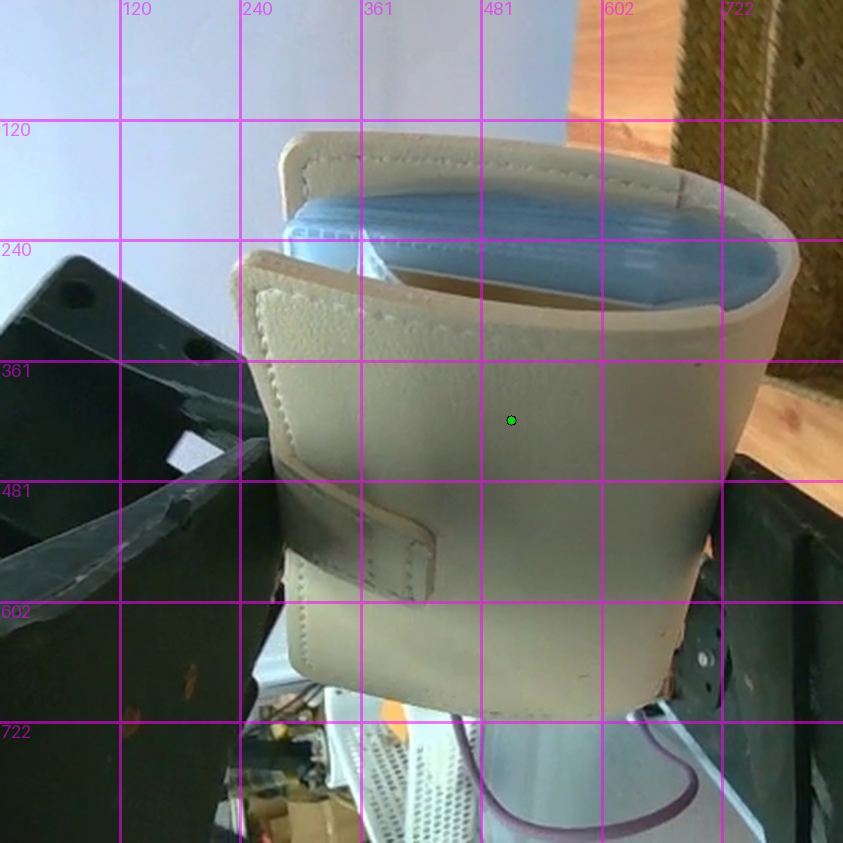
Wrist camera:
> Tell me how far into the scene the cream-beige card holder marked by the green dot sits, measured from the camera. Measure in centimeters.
10.7
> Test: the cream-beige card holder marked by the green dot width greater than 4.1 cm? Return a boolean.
true
